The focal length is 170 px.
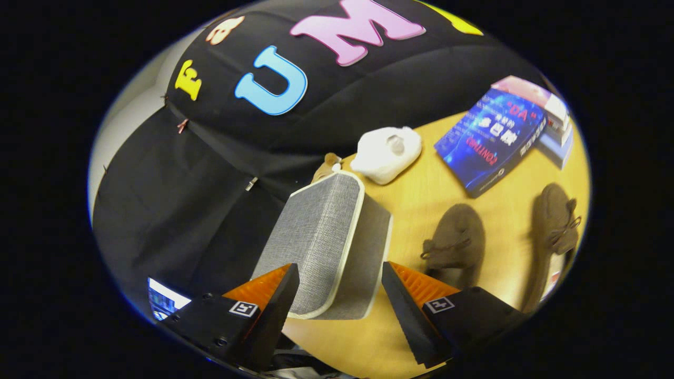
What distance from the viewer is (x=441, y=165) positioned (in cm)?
36.5

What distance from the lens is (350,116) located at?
618mm

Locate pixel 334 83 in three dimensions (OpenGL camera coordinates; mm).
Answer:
(-25, 463, -495)

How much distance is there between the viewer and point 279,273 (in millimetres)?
118

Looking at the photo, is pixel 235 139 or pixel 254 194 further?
pixel 254 194

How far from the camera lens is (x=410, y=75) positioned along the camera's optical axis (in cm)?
40.0

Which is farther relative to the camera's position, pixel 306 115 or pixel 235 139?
pixel 235 139

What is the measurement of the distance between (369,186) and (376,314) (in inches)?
15.71

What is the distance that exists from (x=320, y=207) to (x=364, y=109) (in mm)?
513

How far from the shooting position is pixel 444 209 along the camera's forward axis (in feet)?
0.986

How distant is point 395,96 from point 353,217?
523 mm

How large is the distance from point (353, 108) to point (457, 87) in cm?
41.4

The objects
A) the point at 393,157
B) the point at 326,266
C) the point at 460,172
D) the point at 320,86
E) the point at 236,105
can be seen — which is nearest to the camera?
the point at 326,266

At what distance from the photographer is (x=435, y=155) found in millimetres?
397

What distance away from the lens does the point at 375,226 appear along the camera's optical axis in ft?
1.067

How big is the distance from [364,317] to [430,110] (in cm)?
73.1

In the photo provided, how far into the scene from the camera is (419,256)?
0.283 meters

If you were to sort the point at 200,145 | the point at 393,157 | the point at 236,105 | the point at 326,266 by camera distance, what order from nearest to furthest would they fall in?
the point at 326,266 → the point at 393,157 → the point at 236,105 → the point at 200,145

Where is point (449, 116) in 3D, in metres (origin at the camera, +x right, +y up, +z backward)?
(0.401, 0.343, -0.484)

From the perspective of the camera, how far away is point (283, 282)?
10.3 centimetres

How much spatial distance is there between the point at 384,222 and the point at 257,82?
2.518 ft

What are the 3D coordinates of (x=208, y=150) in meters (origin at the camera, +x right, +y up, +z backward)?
(-0.890, 0.351, -0.867)

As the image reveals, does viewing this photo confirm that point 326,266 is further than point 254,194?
No
